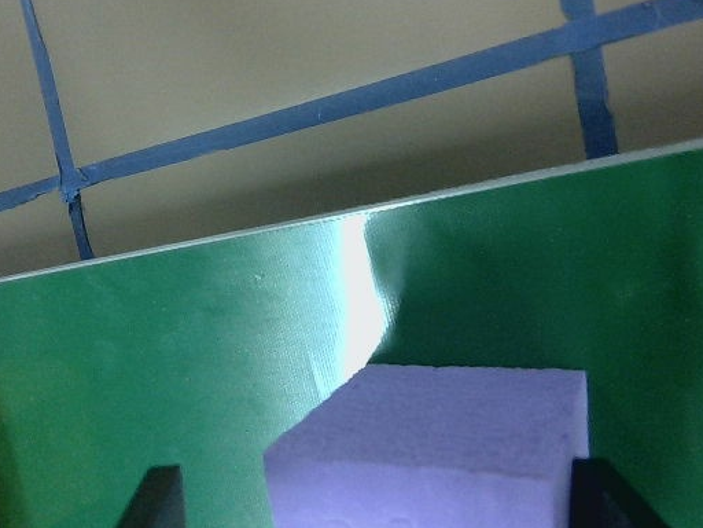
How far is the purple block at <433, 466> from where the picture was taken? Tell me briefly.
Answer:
Roughly 127 mm.
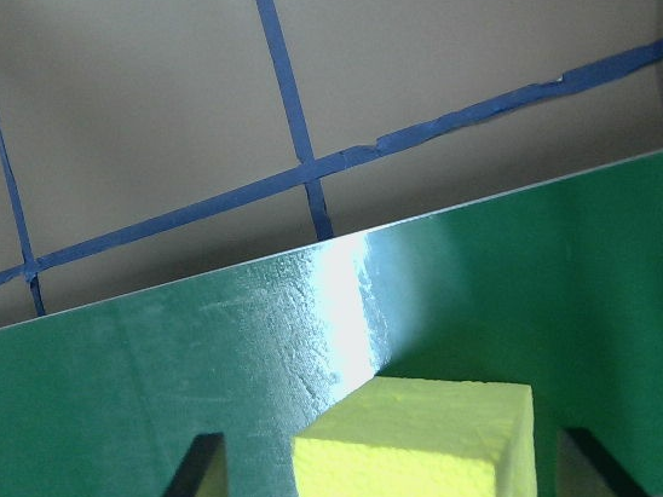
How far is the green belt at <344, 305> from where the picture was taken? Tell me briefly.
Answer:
Roughly 219 mm.
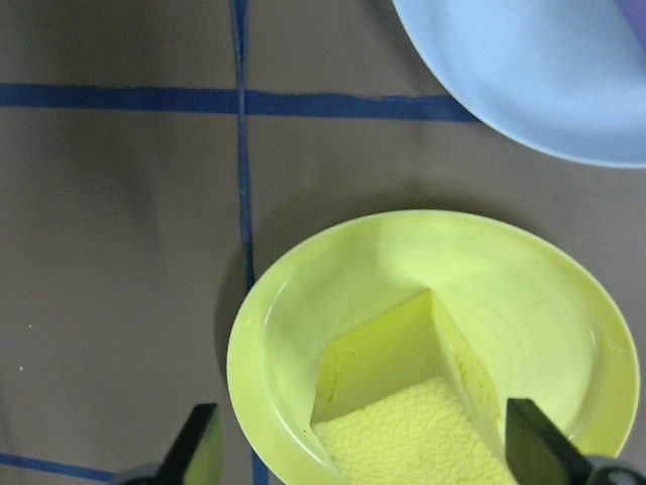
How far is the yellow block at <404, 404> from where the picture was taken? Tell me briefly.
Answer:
Roughly 170 mm.
